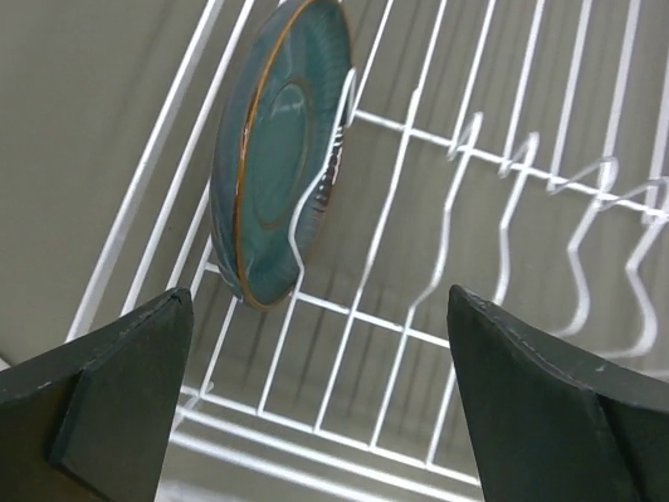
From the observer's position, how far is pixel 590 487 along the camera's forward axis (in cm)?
7.1

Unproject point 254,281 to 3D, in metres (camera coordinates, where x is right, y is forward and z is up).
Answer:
(-0.034, 0.208, -0.013)

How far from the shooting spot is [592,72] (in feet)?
1.068

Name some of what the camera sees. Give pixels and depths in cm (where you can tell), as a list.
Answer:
- white wire dish rack (497, 185)
- dark teal plate (277, 165): 21.2 cm

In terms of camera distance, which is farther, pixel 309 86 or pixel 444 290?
pixel 444 290

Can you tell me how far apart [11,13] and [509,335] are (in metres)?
0.332

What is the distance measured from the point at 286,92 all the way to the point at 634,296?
0.808ft

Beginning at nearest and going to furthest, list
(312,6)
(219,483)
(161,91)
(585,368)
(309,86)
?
(585,368) < (312,6) < (309,86) < (219,483) < (161,91)

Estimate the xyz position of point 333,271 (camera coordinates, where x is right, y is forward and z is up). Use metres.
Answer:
(-0.001, 0.278, -0.011)

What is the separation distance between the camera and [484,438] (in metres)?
0.116

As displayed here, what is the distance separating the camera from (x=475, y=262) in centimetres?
29.2

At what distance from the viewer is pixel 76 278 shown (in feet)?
0.854

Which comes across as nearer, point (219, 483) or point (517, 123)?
point (219, 483)

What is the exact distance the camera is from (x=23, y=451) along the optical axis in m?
0.066

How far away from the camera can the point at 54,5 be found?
28.5 centimetres

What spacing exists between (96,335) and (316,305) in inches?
6.91

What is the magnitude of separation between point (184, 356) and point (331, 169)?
148 mm

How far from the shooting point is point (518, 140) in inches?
12.17
